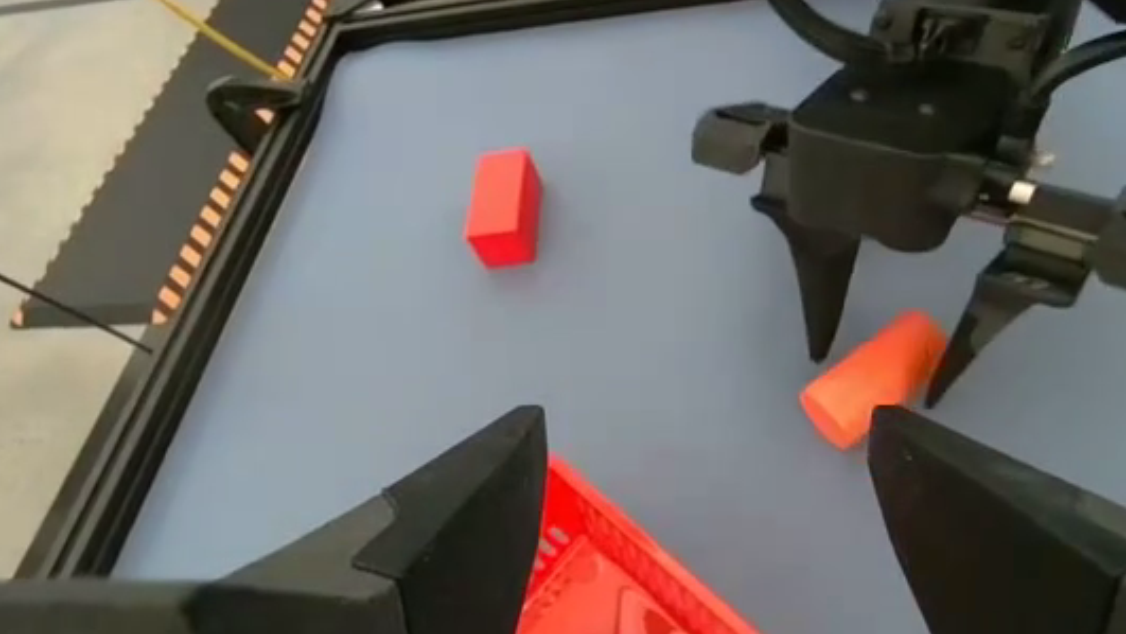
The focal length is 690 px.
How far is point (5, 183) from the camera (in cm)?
204.4
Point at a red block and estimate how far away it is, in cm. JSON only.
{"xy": [505, 198], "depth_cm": 36.6}
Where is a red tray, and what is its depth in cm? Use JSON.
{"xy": [613, 594], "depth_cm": 27.8}
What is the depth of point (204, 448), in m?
0.36
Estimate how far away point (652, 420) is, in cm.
31.7
